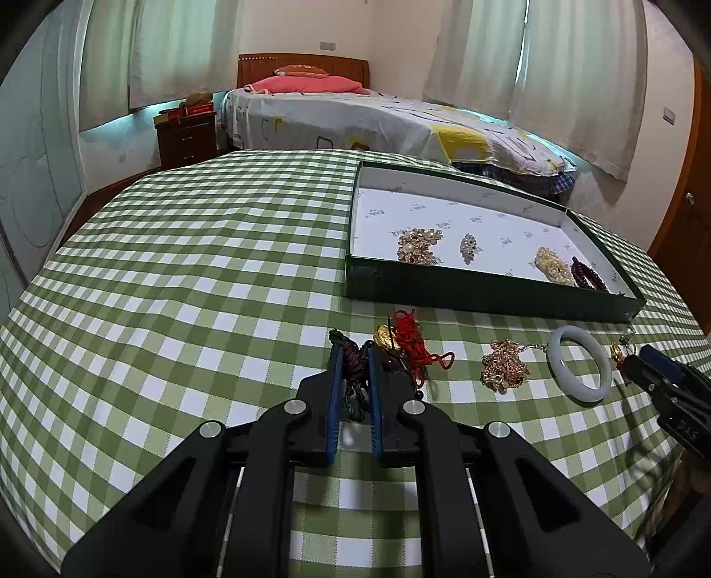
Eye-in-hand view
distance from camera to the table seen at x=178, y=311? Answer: 15.9 centimeters
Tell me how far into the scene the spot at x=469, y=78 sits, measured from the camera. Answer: 144.5 centimeters
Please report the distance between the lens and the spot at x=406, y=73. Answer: 195.5 centimeters
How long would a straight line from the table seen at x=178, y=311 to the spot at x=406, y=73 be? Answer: 275.6 centimeters
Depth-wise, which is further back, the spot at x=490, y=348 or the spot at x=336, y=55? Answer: the spot at x=336, y=55
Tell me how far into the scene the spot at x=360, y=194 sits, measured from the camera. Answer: 31.6 centimeters
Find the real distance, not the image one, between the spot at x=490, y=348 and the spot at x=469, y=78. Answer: 215.6 centimeters
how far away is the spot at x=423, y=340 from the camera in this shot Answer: 16.5 centimeters
